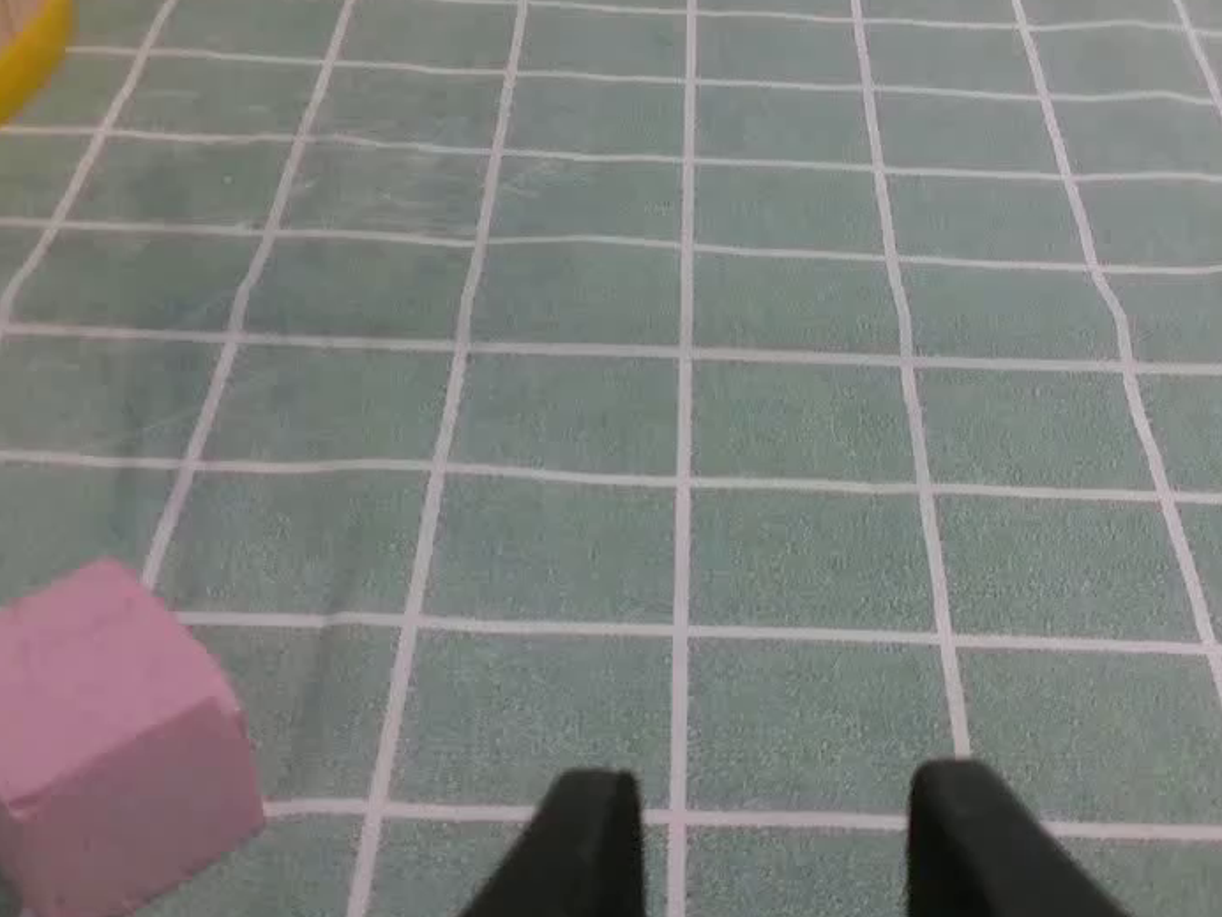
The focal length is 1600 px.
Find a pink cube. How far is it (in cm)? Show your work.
Pixel: (73, 700)
Edges: (20, 602), (163, 890)
Apparent span = sqrt((163 - 20)^2 + (890 - 602)^2) = 322 px
True span: about 4.5 cm
Distance from the camera = focal length * true span / apparent span = 1600 * 4.5 / 322 = 22.4 cm
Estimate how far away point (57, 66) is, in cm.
39.7
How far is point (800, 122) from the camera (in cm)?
39.7
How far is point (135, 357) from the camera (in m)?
0.32
